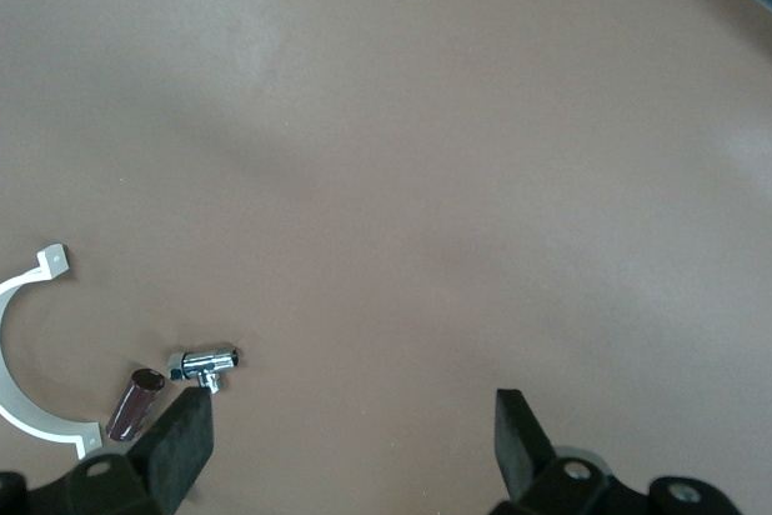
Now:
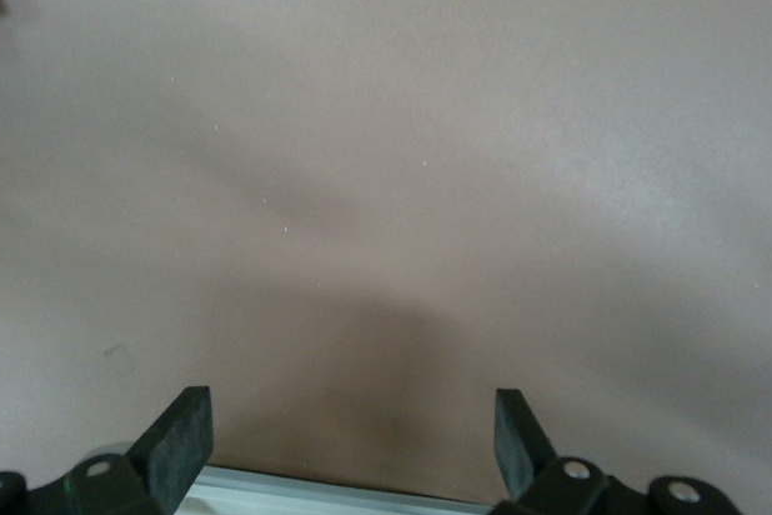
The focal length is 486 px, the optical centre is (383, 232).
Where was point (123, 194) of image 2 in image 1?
[315, 486]
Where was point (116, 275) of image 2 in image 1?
out of view
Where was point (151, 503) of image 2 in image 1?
on the gripper
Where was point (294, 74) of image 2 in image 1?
[453, 411]
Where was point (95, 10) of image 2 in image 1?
[311, 366]
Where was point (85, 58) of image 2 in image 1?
[299, 395]
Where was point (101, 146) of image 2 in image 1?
[303, 454]
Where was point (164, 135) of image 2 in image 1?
[352, 448]
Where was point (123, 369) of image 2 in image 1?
out of view
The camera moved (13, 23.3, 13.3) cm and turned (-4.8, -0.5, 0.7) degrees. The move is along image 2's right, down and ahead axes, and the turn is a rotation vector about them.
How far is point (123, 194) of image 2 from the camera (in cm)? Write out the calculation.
Match in image 1: (315, 486)
Lens distortion: small
Without the rotation = (315, 486) rotated by (4.8, 0.5, -0.7) degrees = (325, 437)
Parallax in y = 437 - 194 = 243 px
Pixels from centre = 437 - 232 = 205 px
Depth = (focal length * move down - pixels from centre * move ahead) / parallax = (486 * 23.3 - 205 * 13.3) / 243 = (11323.8 - 2726.5) / 243 = 8597.3 / 243 = 35.4 cm
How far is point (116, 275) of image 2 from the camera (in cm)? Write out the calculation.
Match in image 1: out of view, so can't triangulate
Estimated depth: about 36.6 cm
